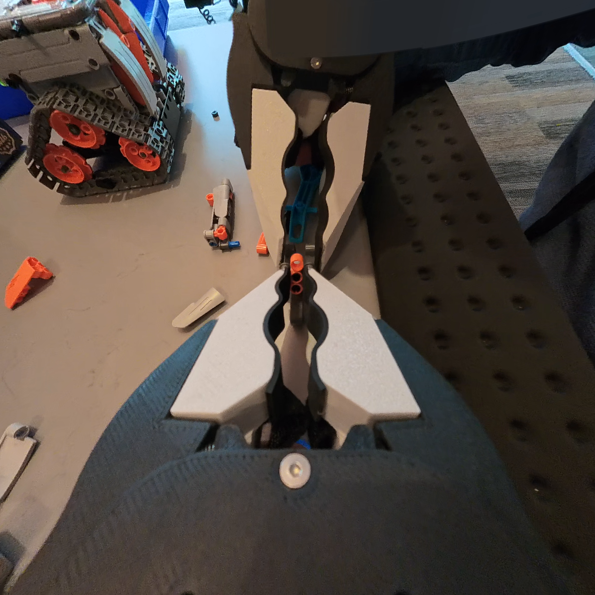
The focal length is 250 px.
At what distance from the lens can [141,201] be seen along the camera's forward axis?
24.8cm

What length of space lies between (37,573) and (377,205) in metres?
0.22

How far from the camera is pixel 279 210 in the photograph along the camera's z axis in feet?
0.51

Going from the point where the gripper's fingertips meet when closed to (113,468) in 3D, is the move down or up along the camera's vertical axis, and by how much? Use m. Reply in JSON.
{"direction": "down", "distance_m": 0.052}

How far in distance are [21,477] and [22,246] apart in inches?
8.00

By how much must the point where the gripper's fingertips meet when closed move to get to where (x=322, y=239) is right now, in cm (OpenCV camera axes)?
(1.6, -2.2, 1.0)

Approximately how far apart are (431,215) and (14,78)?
1.093ft

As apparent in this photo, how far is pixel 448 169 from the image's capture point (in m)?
0.20

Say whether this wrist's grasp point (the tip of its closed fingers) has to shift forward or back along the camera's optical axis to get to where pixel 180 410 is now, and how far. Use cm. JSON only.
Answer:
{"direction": "back", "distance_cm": 8.8}

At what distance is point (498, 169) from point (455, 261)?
5.020 feet

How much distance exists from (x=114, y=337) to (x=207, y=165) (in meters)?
0.19

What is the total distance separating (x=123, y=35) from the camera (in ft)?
0.66

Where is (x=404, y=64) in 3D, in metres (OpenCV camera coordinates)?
(0.099, -0.216, 0.231)

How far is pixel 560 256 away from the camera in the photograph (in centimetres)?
17.8

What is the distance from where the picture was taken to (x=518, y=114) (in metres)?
1.41

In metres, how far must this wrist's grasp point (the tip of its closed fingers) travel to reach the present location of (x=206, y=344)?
0.08

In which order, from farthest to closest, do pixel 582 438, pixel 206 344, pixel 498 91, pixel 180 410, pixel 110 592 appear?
pixel 498 91
pixel 582 438
pixel 206 344
pixel 180 410
pixel 110 592

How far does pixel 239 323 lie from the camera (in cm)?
9.3

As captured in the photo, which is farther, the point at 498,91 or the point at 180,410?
the point at 498,91

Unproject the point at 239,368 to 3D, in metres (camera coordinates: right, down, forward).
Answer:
(-0.017, 0.021, 0.075)

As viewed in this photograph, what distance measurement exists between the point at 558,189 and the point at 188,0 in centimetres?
179.4

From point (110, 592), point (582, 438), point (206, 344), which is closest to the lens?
point (110, 592)

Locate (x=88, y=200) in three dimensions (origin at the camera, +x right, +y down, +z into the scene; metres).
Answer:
(-0.217, -0.101, 0.258)

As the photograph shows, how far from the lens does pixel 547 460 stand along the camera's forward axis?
110 mm

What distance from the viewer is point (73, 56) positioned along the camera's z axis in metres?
0.19

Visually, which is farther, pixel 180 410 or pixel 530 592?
pixel 180 410

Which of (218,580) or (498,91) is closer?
(218,580)
